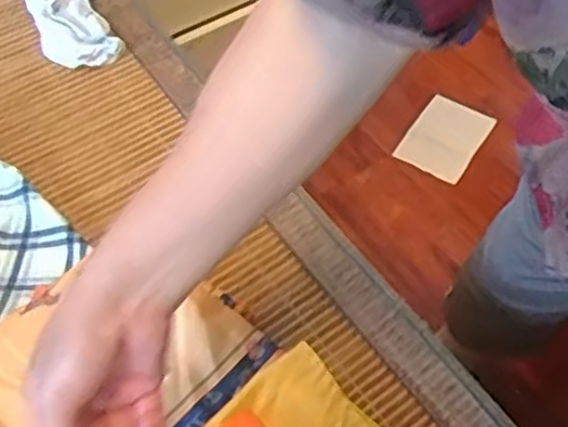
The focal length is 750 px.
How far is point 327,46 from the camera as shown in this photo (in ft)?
1.303

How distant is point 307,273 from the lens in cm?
72.0

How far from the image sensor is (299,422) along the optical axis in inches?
24.12

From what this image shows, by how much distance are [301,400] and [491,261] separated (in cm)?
26.7

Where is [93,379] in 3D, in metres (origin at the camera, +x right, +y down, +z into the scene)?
(-0.103, 0.092, 0.444)

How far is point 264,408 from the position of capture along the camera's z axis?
611 millimetres

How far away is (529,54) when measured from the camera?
305 millimetres

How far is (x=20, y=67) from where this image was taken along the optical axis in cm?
89.6

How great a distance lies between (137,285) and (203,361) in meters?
0.222

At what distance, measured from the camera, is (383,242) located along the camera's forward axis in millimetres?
1253

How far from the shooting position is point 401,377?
2.176ft

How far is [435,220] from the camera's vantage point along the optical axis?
1277mm

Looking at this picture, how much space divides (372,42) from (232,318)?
1.087 feet

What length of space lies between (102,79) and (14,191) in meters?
0.173

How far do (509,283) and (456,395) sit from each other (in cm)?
13.8

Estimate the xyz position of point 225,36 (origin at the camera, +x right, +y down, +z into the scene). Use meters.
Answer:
(-0.087, -0.283, 1.202)

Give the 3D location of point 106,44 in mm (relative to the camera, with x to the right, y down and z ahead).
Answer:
(-199, -195, 887)

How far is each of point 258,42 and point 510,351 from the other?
699 millimetres
